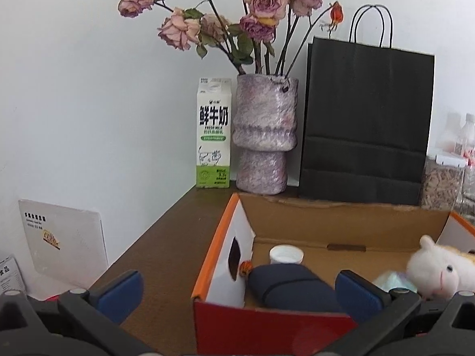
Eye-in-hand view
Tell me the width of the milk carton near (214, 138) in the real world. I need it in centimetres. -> That'd be about 7.0 cm.
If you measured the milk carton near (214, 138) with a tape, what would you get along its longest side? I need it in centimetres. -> Somewhere around 23.6 cm.
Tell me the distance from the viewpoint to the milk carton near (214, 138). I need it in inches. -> Around 24.5 in.
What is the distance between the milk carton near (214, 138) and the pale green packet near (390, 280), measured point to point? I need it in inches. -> That's roughly 18.5 in.
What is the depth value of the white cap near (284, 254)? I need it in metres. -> 0.366 m.
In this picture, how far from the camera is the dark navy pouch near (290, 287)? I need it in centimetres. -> Estimated at 26.2 cm.
